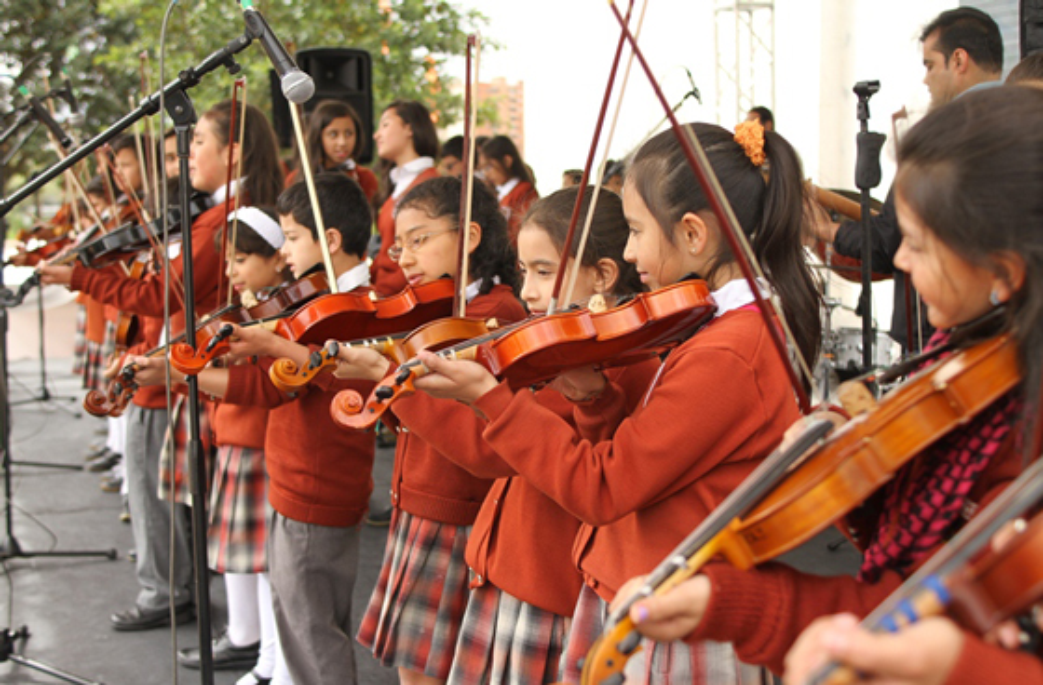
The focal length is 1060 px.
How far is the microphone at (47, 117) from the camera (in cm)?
291.4
